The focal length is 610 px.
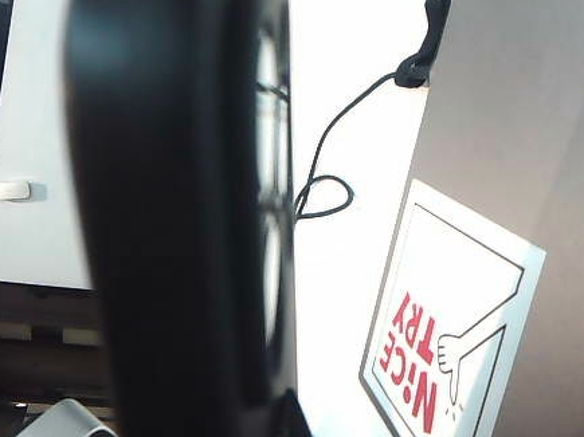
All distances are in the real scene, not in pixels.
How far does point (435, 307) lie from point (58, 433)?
0.135 metres

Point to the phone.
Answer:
[180, 195]

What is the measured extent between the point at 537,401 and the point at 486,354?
0.026 meters

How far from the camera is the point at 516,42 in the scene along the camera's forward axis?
19.7 cm

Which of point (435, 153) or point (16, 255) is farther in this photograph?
point (16, 255)

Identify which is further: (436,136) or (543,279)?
(436,136)

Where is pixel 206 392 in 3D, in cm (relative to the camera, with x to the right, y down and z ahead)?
(-0.9, 1.8, 6.5)

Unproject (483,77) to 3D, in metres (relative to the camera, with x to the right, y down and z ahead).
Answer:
(0.069, -0.051, 0.214)

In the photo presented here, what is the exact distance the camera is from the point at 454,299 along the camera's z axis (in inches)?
8.35

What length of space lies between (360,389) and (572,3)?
19.7cm

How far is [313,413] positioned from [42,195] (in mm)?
2293

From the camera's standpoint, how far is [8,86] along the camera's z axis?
2358 millimetres

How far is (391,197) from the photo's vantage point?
32.5 cm

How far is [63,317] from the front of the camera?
280.5 centimetres

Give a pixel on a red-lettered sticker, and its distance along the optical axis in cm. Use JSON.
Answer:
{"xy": [451, 341], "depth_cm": 21.0}

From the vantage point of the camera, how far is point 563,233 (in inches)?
6.46

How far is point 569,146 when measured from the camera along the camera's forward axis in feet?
0.545

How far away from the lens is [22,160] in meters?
2.402
